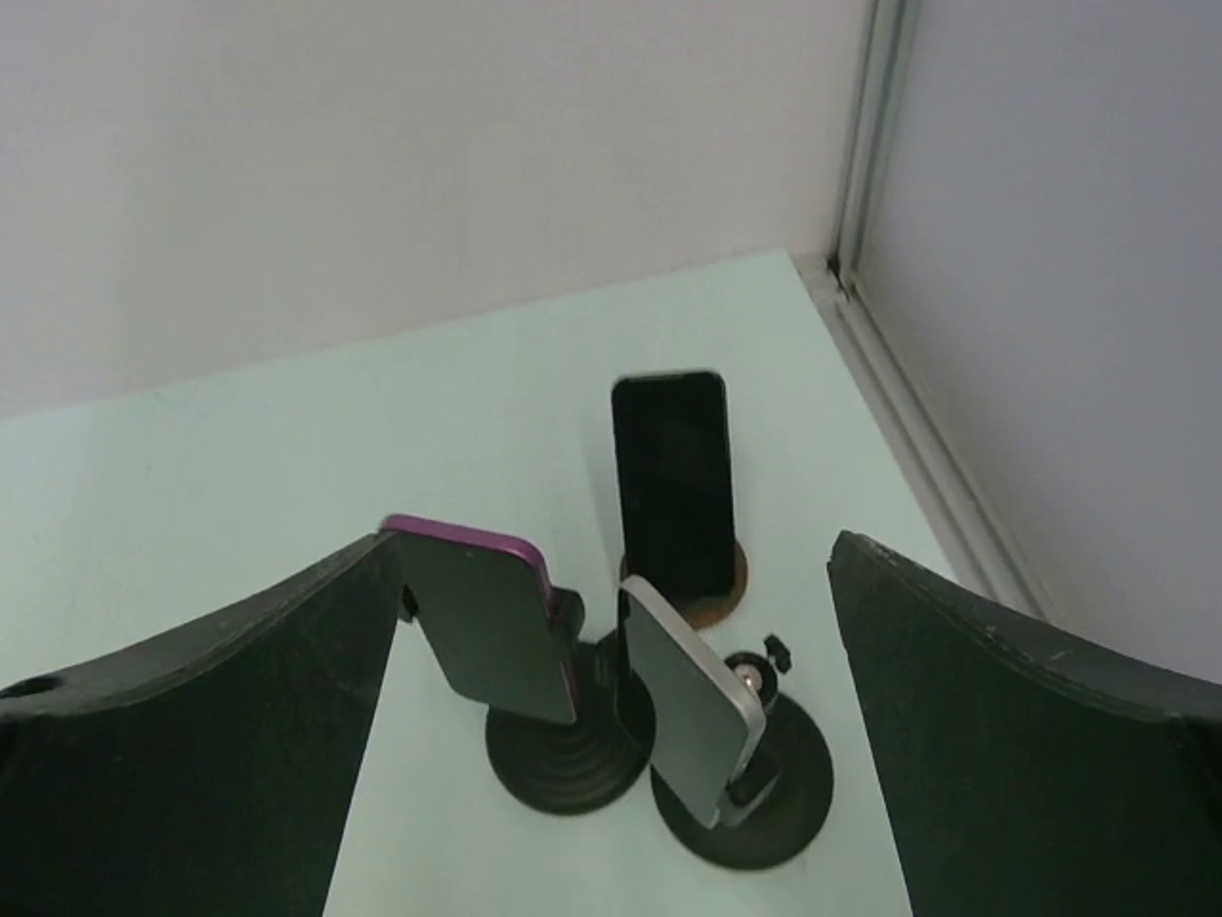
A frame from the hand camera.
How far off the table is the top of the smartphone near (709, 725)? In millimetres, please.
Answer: 251 mm.
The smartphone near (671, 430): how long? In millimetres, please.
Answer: 145 mm.
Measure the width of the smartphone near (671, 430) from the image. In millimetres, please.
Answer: 67 mm.
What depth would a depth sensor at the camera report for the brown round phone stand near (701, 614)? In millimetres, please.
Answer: 518 mm.
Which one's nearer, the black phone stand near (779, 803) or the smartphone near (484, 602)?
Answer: The smartphone.
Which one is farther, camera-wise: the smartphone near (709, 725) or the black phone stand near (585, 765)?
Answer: The black phone stand.
